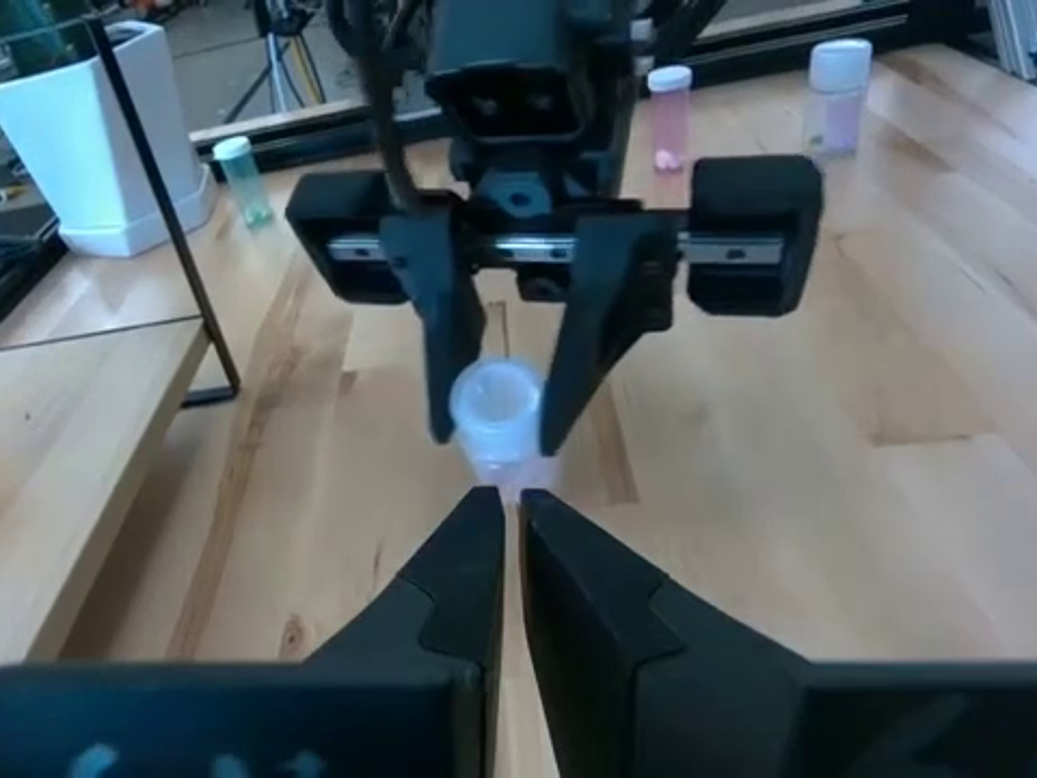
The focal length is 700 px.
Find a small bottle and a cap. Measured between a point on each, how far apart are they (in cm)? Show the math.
Small bottle: at (841, 57), depth: about 41.8 cm
Cap: at (668, 78), depth: about 43.9 cm
Offset across the image: about 9.8 cm
Depth offset = 43.9 - 41.8 = 2.1 cm
Straight-line distance = sqrt(offset across the image^2 + depth offset^2) = sqrt(9.8^2 + 2.1^2) = 10.0 cm
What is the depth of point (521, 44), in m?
0.202
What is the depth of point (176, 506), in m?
0.310
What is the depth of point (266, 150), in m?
0.627
